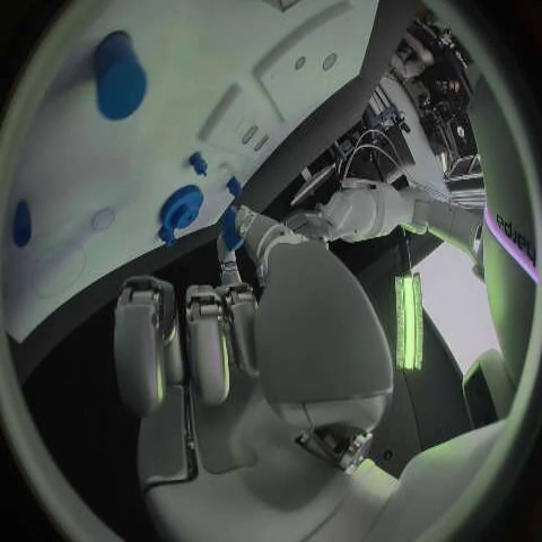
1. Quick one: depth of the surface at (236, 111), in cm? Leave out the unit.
11.0
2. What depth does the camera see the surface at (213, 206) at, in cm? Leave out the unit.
27.2
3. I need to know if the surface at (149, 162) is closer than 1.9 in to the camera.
No
